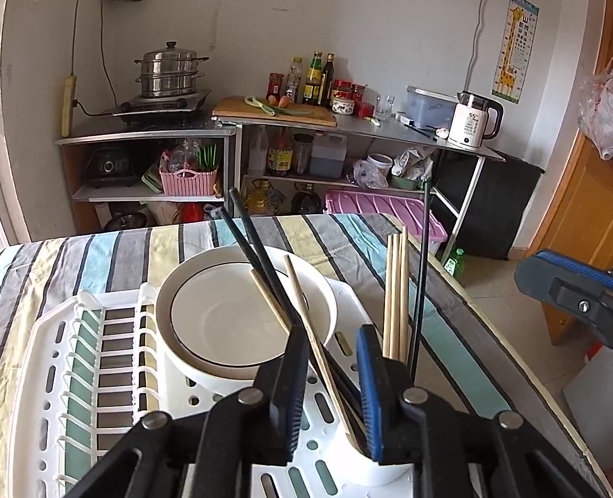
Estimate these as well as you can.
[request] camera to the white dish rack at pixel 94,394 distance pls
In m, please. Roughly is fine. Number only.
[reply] 0.23
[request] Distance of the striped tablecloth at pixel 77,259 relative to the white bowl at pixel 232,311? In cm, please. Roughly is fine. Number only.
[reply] 29
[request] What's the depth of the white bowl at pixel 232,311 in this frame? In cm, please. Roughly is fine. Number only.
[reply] 28
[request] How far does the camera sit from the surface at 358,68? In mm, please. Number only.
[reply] 1317
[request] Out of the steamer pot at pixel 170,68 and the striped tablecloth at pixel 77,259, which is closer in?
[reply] striped tablecloth
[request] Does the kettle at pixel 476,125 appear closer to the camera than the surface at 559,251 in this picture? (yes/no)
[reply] yes
